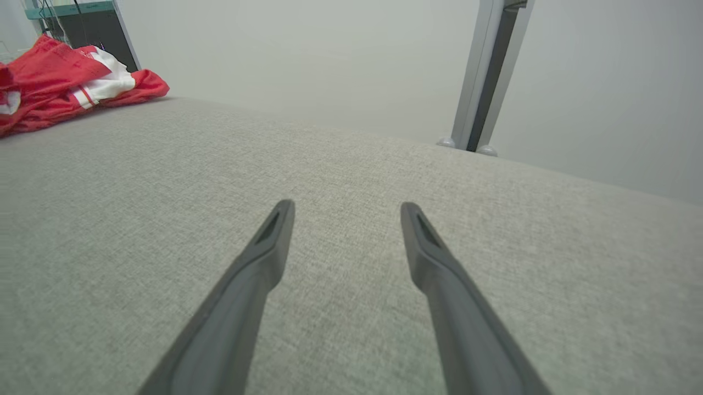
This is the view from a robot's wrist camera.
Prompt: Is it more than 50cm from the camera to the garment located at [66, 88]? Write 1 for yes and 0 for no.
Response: 0

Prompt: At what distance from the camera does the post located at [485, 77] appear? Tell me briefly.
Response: 46.8cm or so.

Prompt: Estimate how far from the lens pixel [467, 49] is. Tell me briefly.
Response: It's roughly 44.5cm from the lens.

